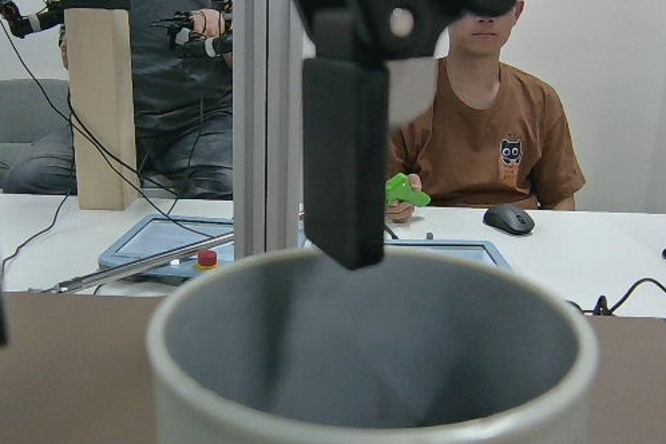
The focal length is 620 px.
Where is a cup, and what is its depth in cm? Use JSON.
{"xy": [421, 376], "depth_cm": 15.7}
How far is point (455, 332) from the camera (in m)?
0.15
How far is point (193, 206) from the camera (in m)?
1.25
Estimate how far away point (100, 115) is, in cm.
120.1
